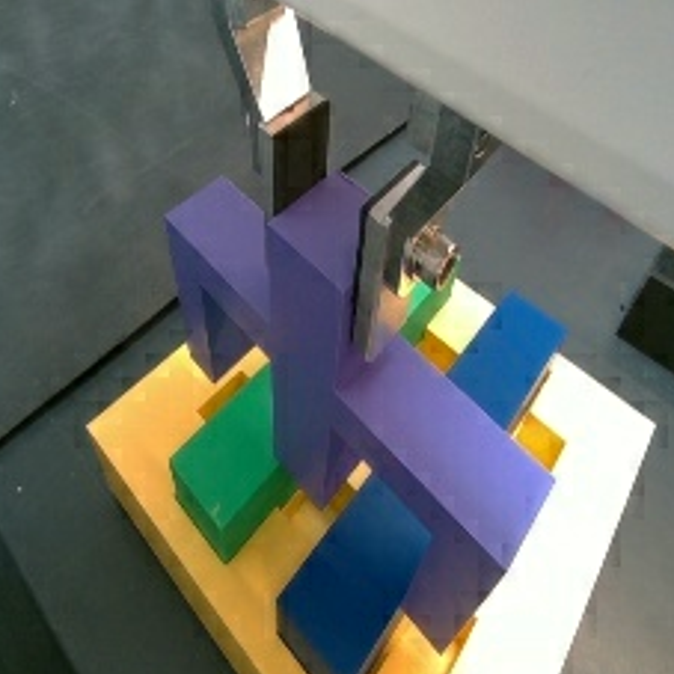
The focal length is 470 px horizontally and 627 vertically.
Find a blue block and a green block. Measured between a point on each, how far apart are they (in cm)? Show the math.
Blue block: pixel (339, 610), depth ≈ 17.9 cm
Green block: pixel (230, 476), depth ≈ 20.9 cm
Gap across the image ≈ 5.8 cm
Depth gap = 20.9 - 17.9 = 3.0 cm
Straight-line distance = sqrt(gap across the image^2 + depth gap^2) = sqrt(5.8^2 + 3.0^2) = 6.5 cm
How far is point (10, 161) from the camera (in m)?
0.304
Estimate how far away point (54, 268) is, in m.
0.318
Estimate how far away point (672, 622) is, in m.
0.268
